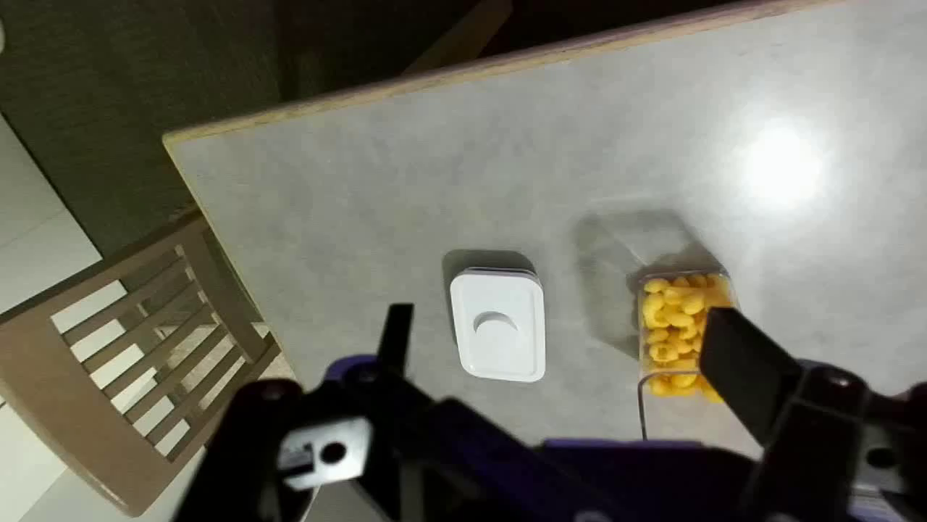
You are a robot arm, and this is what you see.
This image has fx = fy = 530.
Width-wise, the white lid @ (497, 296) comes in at 11 centimetres.
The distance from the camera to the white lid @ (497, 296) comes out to 60 centimetres.
